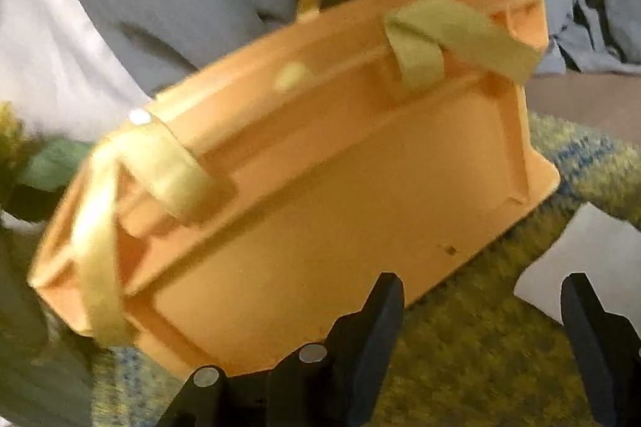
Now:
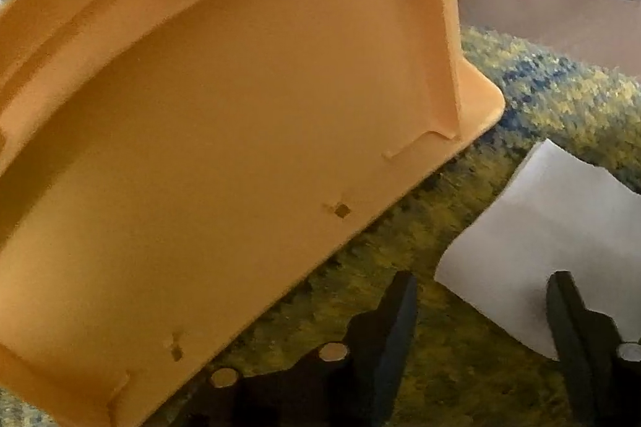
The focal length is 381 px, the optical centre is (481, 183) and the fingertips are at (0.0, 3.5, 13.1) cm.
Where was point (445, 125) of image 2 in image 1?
[520, 194]
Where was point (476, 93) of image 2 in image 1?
[540, 172]
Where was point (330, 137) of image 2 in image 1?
[448, 202]
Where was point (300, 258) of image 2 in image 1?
[421, 282]
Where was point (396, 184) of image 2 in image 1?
[487, 234]
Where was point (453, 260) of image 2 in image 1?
[524, 283]
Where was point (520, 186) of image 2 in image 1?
[568, 234]
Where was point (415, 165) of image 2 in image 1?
[499, 221]
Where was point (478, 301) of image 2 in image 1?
[542, 307]
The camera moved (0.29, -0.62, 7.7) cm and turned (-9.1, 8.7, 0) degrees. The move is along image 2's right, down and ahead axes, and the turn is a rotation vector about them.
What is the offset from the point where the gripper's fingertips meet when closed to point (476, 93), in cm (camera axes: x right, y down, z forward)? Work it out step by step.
Same point in image 1: (540, 172)
Lens distortion: too large to triangulate
Depth ≈ 17.8 cm
Right of the camera = (x - centre x) × depth / focal length = (476 - 481) × 17.8 / 381 = -0.2 cm
Down from the camera = (y - centre y) × depth / focal length = (93 - 183) × 17.8 / 381 = -4.2 cm
From the fingertips = (right, down, depth) - fingertips = (-0.2, -4.2, 17.8) - (0.0, 3.5, 13.1) = (-0.2, -7.7, 4.7) cm
Between the fingers? no
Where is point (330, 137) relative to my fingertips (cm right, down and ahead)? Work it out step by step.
Same point in image 1: (448, 202)
Lens distortion: too large to triangulate
Depth ≈ 12.6 cm
Right of the camera ≈ -5.3 cm
Down from the camera ≈ -1.6 cm
From the fingertips = (right, down, depth) - fingertips = (-5.3, -1.6, 12.6) - (0.0, 3.5, 13.1) = (-5.3, -5.1, -0.5) cm
Between the fingers? no
